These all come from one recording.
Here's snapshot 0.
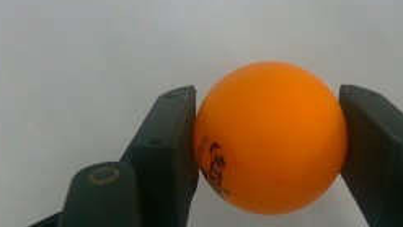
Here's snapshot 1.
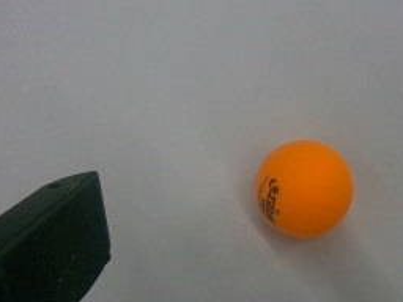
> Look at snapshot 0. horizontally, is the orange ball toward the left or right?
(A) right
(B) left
A
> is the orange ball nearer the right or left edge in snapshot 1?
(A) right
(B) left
A
